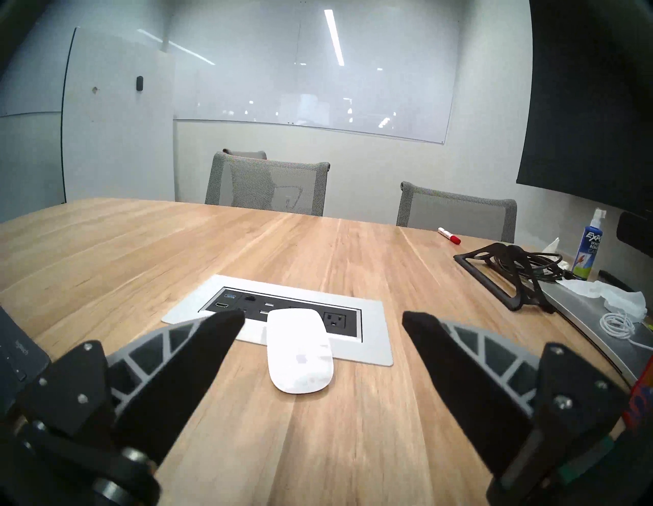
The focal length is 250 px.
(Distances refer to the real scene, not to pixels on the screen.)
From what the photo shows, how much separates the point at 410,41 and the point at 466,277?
2.507 meters

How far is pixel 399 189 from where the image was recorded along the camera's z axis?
2.388m

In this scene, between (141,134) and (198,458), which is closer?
(198,458)

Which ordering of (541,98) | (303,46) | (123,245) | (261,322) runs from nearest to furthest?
(261,322) → (123,245) → (541,98) → (303,46)

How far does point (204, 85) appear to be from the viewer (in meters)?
2.328

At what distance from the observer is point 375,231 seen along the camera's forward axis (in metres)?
0.719

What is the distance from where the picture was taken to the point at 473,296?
1.258 ft

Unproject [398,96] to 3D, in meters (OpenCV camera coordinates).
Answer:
(0.693, -1.385, 2.143)

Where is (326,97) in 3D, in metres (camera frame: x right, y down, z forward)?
(0.039, -1.404, 2.228)

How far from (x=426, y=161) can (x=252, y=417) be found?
2.531 meters

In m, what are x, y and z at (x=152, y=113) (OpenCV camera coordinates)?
(-1.569, -1.233, 2.026)

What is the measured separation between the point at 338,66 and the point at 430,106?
930 mm

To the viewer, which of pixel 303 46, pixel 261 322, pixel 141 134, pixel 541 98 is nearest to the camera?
pixel 261 322

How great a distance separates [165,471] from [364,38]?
283.5cm

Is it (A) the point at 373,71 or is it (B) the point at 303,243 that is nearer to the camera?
(B) the point at 303,243

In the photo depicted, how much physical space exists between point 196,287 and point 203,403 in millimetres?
183

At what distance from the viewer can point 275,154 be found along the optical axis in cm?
245.4

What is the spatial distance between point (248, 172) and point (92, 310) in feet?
2.501

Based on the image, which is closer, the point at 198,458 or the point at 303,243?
the point at 198,458

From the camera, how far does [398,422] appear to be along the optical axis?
173 millimetres

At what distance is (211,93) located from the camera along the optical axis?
7.691ft

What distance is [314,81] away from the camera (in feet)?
7.219

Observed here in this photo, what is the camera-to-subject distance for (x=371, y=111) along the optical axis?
7.259ft
